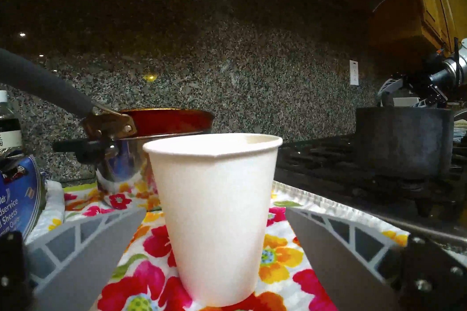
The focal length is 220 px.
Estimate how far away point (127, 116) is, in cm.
23.8
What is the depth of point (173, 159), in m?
0.108
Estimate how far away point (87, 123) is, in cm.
25.3
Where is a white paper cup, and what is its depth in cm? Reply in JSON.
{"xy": [213, 220], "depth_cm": 11.4}
